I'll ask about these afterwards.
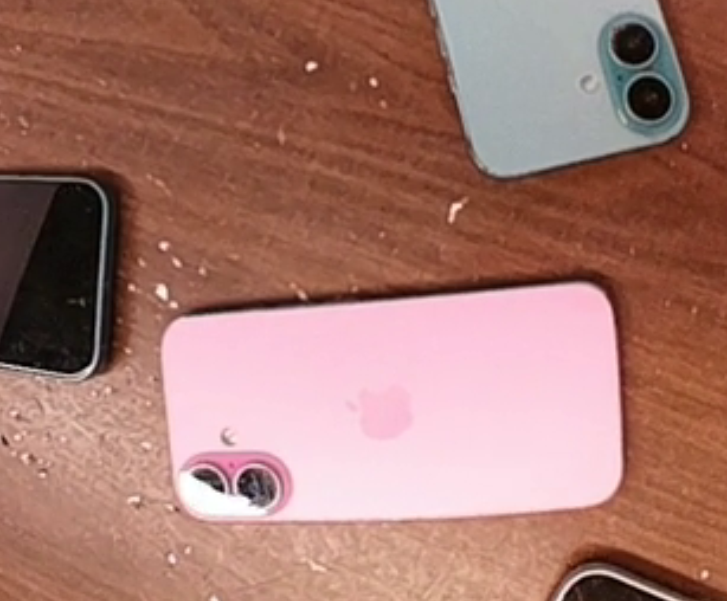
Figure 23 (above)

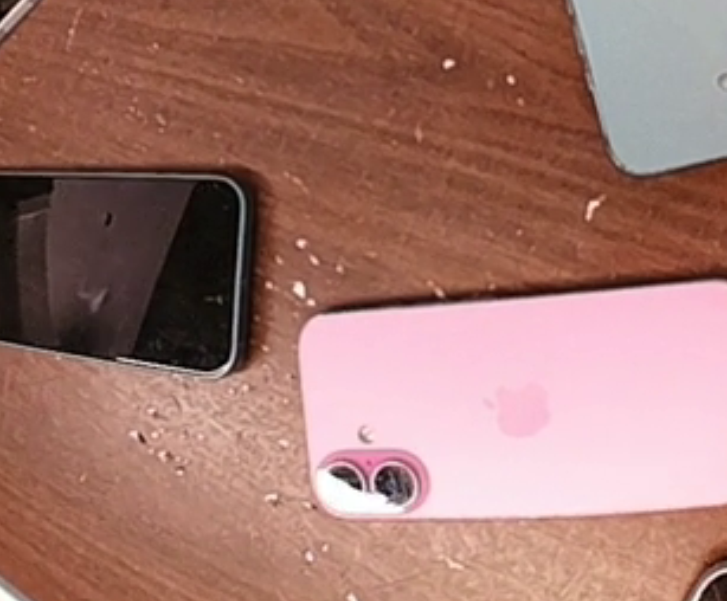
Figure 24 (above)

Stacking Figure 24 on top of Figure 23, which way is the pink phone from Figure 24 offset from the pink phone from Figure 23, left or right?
right
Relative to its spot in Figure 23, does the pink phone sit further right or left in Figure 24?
right
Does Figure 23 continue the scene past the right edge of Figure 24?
yes
